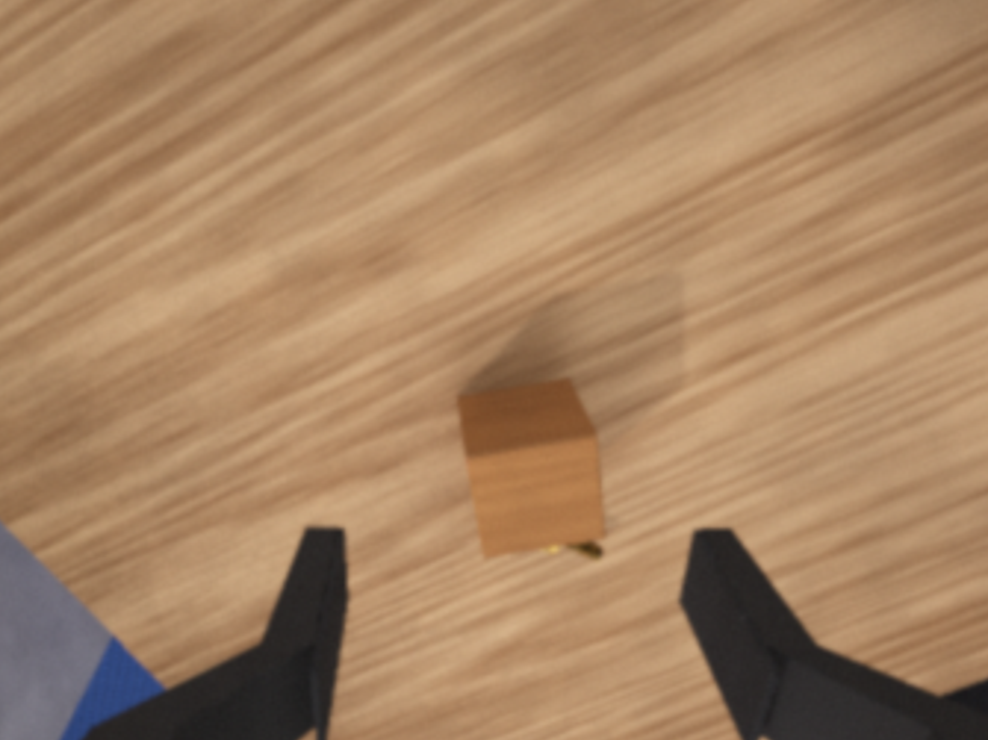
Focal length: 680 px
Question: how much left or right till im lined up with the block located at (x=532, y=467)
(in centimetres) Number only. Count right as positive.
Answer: 1.3

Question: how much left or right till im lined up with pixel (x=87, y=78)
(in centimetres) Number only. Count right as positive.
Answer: -10.7

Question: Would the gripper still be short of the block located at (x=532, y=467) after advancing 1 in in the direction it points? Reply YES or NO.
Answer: YES

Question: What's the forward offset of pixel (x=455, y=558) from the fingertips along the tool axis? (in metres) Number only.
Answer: 0.102

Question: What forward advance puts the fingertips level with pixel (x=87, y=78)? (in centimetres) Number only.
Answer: 9.8

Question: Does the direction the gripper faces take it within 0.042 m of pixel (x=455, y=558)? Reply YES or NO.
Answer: NO

